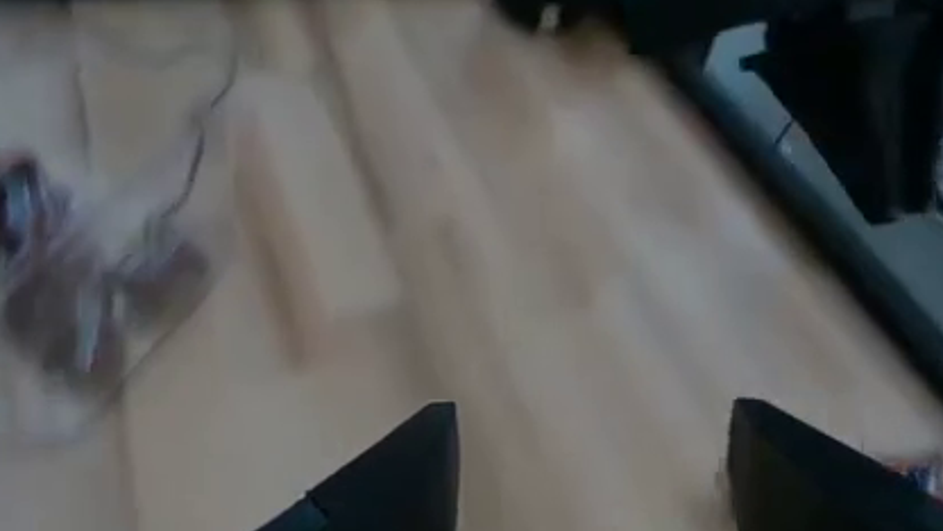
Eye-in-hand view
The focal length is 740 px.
How far ahead along the tool axis is the brown-candy tray at (28, 277) from the TCP? Report lengths in cm. Number only. 23.3
I need to center on the brown-candy tray at (28, 277). Shift left or right? left
